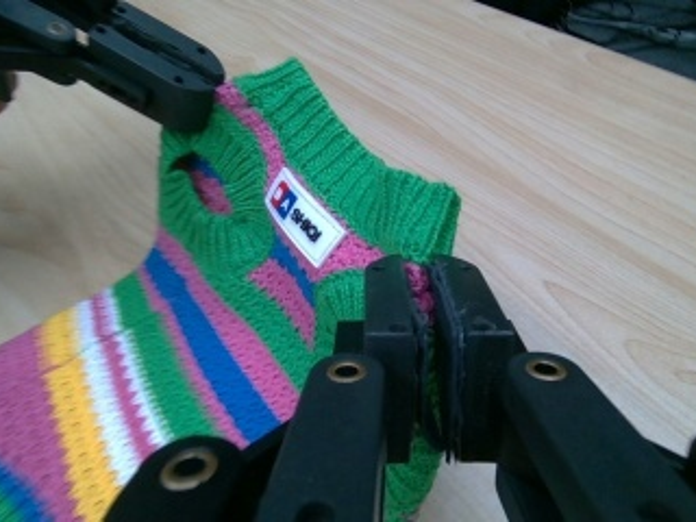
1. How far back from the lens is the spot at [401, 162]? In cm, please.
26.2 centimetres
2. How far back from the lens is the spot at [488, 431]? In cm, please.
7.6 centimetres
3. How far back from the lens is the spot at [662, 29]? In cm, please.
147.5 centimetres
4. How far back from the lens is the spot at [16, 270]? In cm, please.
24.7 centimetres
